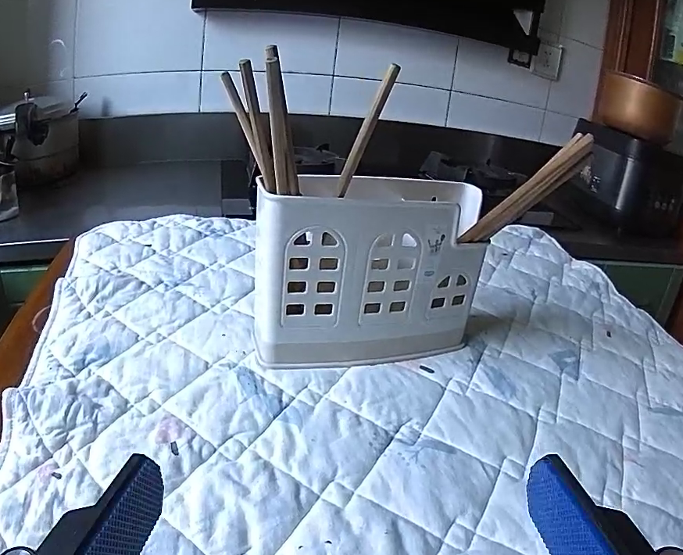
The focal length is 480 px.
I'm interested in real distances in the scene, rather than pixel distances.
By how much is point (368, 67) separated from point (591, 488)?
3.654 ft

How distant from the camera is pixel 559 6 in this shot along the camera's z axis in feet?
3.83

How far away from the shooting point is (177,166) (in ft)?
3.49

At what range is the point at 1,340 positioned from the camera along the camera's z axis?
1.258 feet

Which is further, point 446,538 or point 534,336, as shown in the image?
point 534,336

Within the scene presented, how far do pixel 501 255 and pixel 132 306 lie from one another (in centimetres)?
49.4

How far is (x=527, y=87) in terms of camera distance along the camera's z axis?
1.27 meters

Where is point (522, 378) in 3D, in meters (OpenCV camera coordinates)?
(0.162, 0.088, 0.403)

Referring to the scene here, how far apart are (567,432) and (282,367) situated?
0.24 m

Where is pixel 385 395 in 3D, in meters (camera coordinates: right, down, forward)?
(0.034, 0.090, 0.364)

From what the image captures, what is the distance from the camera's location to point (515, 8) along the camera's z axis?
110.2cm

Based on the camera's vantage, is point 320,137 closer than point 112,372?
No

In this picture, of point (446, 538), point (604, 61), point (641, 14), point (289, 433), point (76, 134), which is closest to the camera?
point (446, 538)

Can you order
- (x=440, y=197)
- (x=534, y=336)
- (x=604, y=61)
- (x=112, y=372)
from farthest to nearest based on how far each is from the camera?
(x=604, y=61)
(x=534, y=336)
(x=440, y=197)
(x=112, y=372)

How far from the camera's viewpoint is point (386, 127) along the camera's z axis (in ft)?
3.98

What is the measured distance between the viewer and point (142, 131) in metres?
1.07

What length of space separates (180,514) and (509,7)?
1.31 m

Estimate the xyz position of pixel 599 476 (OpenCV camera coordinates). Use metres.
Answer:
(0.190, 0.141, 0.295)

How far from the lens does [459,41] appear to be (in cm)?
117.1

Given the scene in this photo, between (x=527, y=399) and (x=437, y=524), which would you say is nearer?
(x=437, y=524)

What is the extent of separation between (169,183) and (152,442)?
748 mm

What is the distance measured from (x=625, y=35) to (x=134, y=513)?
1.63m

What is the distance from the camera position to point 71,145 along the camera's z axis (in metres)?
0.92
